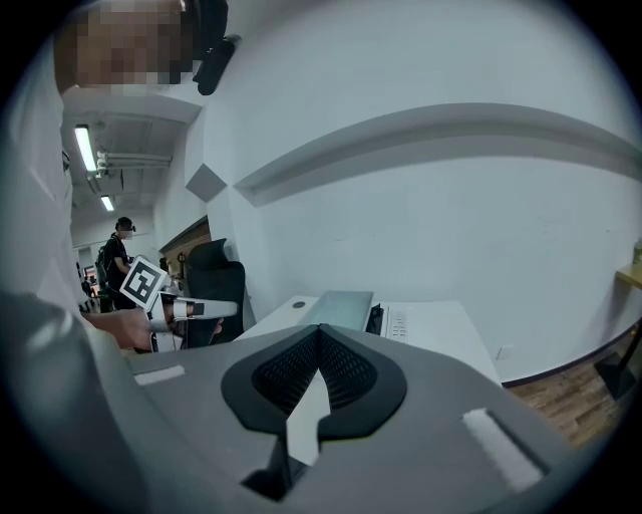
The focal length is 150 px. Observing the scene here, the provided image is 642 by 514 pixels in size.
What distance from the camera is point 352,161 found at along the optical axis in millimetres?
657

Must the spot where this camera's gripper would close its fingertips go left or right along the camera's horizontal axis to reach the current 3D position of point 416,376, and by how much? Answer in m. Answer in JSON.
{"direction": "right", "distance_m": 0.047}

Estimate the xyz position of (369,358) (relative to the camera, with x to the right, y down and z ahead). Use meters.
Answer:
(0.024, 0.052, 0.064)

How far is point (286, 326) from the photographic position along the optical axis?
1.814 ft

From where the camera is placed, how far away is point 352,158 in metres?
0.653

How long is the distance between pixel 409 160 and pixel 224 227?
1.129m

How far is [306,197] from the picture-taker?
0.805 metres

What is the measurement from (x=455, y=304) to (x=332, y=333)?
654 mm

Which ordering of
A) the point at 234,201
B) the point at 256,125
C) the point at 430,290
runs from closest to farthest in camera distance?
the point at 430,290 < the point at 256,125 < the point at 234,201

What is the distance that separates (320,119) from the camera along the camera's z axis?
523 millimetres

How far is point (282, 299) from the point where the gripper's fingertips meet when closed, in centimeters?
100.7

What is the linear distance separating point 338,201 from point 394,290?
513mm

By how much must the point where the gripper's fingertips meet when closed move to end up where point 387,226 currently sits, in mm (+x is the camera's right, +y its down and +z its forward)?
(301, -172, 533)

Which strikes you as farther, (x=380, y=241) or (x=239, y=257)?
(x=239, y=257)

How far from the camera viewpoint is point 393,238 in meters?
0.636

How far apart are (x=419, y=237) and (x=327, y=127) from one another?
1.973ft

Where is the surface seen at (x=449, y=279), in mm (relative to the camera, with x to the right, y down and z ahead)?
(563, 117, 544)

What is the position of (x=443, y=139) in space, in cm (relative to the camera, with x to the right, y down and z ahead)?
(52.4, -49.0, 45.0)

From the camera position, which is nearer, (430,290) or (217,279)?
(430,290)

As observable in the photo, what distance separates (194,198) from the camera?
4.128 ft

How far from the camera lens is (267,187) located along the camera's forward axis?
0.925m

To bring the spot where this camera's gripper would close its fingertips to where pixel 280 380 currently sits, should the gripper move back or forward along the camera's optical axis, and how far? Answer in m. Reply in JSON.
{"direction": "back", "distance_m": 0.040}

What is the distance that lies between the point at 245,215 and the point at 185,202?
1278 millimetres

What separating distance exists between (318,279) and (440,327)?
2.064 feet

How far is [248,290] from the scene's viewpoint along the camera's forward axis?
3.009 feet

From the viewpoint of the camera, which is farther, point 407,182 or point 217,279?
point 217,279

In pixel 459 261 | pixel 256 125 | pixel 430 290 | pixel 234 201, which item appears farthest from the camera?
pixel 234 201
